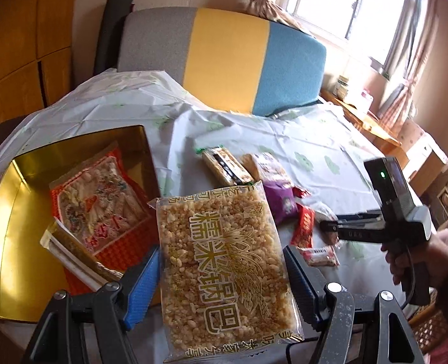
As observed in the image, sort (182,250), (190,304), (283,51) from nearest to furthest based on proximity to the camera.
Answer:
(190,304), (182,250), (283,51)

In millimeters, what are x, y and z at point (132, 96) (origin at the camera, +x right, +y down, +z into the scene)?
(-261, -252, 485)

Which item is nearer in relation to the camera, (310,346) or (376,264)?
(310,346)

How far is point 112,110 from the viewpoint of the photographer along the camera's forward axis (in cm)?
42.6

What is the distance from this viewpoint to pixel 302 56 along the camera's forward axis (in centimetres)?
85.2

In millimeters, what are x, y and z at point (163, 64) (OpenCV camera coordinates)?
(-301, -595, 823)

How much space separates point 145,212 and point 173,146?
6.30 inches

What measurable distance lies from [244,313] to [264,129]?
0.453m

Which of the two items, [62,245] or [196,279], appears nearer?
[196,279]

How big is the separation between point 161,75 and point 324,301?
916 millimetres

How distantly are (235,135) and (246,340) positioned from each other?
0.389 meters

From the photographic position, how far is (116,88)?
21.67 inches

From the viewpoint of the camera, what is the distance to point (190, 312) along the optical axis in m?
0.084

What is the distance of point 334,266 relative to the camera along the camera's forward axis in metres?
0.235

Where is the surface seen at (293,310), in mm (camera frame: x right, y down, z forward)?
(37, 66, 81)

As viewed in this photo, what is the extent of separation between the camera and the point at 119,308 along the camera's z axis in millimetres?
57

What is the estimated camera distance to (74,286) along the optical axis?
14.5cm

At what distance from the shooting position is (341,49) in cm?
102.4

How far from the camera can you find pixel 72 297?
5.6 centimetres

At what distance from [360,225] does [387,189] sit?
2.38 inches

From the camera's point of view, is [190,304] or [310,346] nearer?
[190,304]

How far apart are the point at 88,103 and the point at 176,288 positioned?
565 millimetres

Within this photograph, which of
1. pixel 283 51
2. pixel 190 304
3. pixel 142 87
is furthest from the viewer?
pixel 283 51
